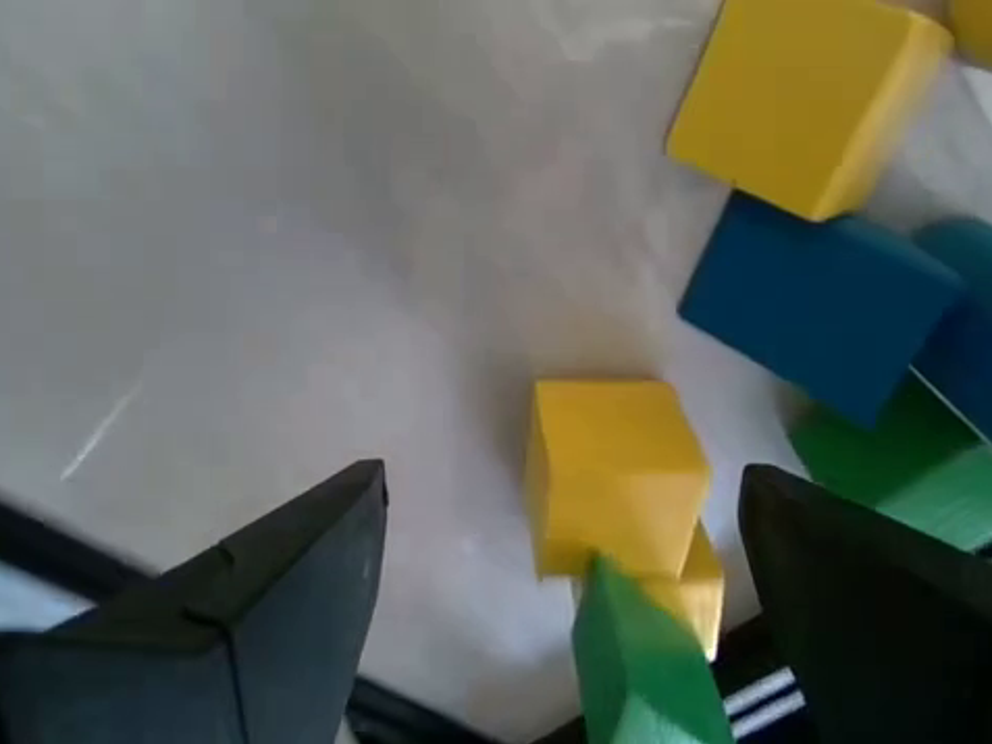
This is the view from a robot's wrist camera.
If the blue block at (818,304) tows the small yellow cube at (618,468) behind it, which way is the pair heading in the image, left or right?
Right.
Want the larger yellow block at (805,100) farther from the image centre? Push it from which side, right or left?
Left.
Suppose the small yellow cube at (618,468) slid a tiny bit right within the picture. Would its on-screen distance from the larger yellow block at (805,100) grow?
No.
